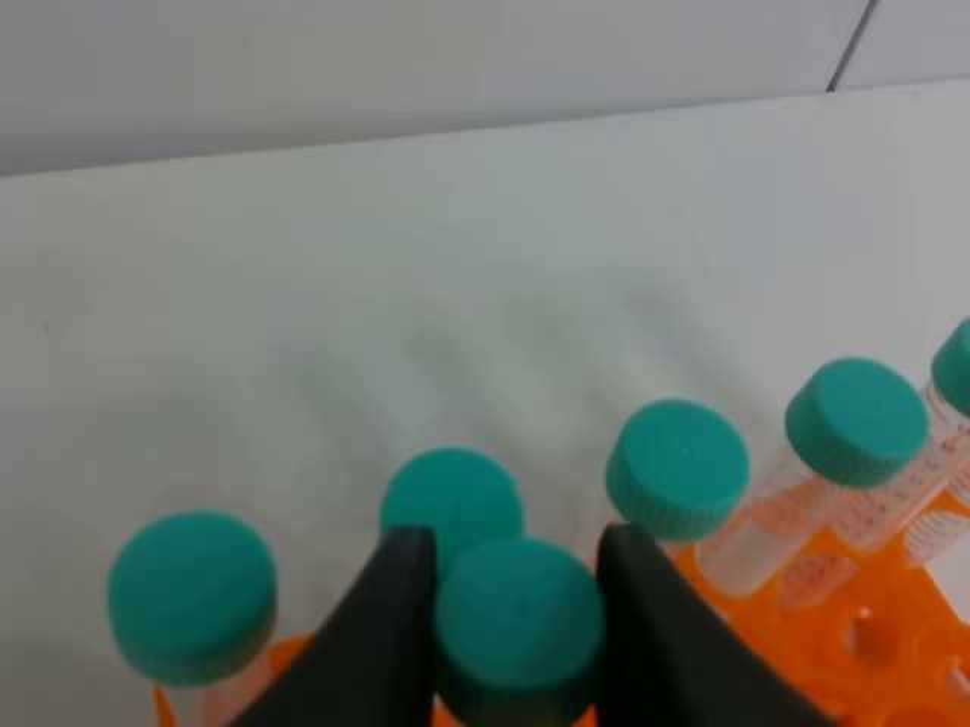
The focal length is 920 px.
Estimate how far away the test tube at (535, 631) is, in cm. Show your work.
Real span ≈ 1.9 cm
Opposite edges: (435, 631), (603, 631)
Apparent span = 603 − 435 = 168 px
Distance from the camera = focal length × real span ÷ apparent span = 920 × 1.9 ÷ 168 = 10.4 cm
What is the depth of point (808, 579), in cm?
20.6
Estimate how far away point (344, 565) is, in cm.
23.2
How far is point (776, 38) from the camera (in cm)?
38.0
